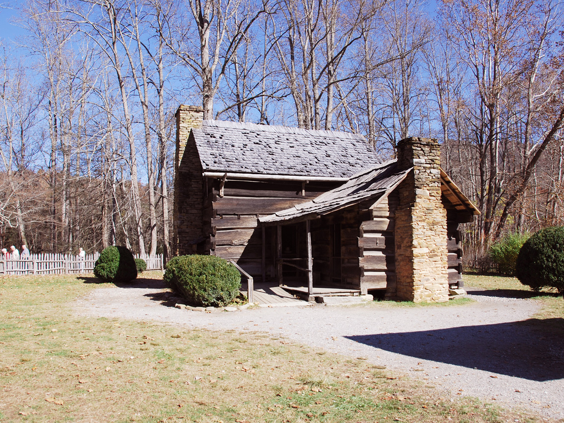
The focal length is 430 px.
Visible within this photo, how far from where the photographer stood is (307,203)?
1585 cm

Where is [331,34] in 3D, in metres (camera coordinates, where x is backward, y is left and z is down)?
(-27.83, -3.20, -11.42)

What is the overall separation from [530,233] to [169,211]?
26.9 meters

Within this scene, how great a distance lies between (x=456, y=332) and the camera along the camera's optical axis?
8.45 metres

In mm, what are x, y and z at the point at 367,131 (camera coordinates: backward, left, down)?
(-33014, -6572, -6188)

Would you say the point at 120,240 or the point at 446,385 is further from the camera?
the point at 120,240

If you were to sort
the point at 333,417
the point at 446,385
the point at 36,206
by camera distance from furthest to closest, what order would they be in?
the point at 36,206 > the point at 446,385 > the point at 333,417

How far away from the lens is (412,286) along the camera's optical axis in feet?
39.2

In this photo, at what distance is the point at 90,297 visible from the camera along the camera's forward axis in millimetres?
14285

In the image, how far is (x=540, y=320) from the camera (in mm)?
9466

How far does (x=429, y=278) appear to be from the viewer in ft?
39.7

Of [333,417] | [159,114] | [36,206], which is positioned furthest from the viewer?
[36,206]

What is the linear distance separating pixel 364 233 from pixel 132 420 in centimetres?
919

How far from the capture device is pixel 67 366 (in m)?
6.21

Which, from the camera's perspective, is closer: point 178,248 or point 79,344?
point 79,344

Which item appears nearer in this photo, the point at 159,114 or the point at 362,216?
the point at 362,216

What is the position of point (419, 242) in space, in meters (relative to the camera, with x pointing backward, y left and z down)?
(-11.90, -3.82, 0.86)

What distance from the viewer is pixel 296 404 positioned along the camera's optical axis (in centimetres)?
480

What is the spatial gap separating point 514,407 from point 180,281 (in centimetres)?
882

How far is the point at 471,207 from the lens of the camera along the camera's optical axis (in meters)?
13.0

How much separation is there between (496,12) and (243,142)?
55.3 ft

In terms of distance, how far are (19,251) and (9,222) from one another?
11.3 meters

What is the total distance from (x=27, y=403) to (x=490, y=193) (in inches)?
1004
